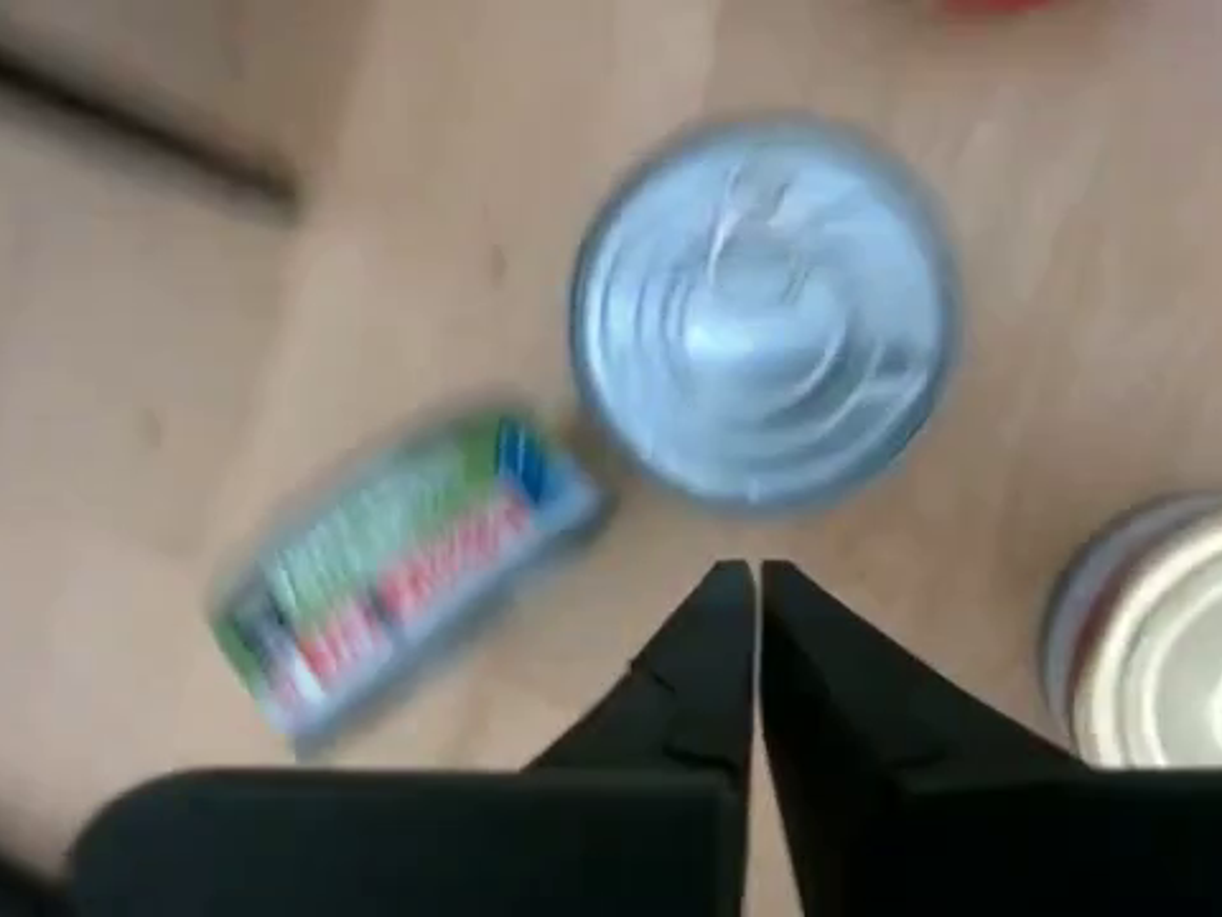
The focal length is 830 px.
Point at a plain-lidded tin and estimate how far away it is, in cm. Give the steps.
Location: (767, 278)
Edges: (574, 313), (953, 313)
Span in the image = 953 - 574 = 379 px
True span ≈ 8.4 cm
Depth = focal length * true span / span in the image = 830 * 8.4 / 379 = 18.4 cm
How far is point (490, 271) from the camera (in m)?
0.225
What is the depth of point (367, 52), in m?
0.226
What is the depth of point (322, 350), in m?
0.234
